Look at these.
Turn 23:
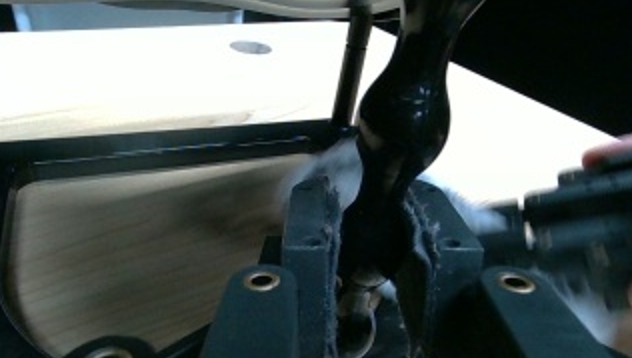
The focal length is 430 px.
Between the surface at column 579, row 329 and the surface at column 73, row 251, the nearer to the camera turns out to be the surface at column 579, row 329.
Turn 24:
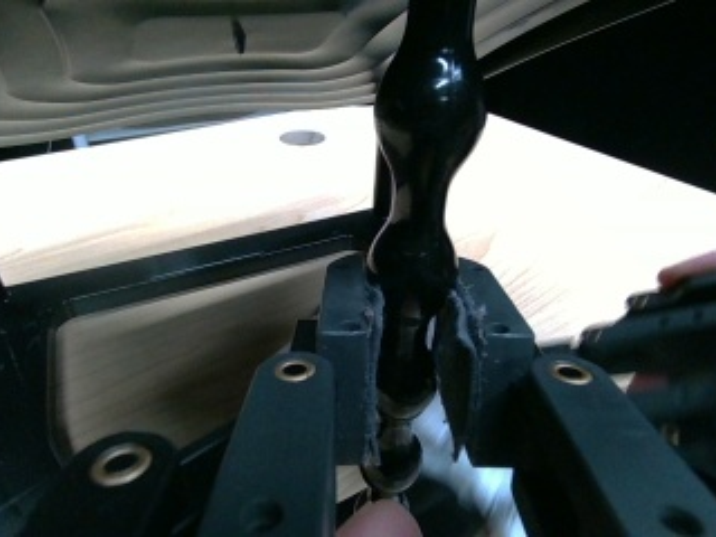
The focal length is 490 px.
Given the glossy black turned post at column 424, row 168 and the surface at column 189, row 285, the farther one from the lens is the surface at column 189, row 285.
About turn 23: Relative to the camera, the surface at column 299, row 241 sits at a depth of 79 mm.
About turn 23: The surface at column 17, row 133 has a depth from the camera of 296 mm.
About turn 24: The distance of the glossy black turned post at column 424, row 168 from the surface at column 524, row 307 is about 238 mm.
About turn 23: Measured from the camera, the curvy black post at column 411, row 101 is 79 mm away.
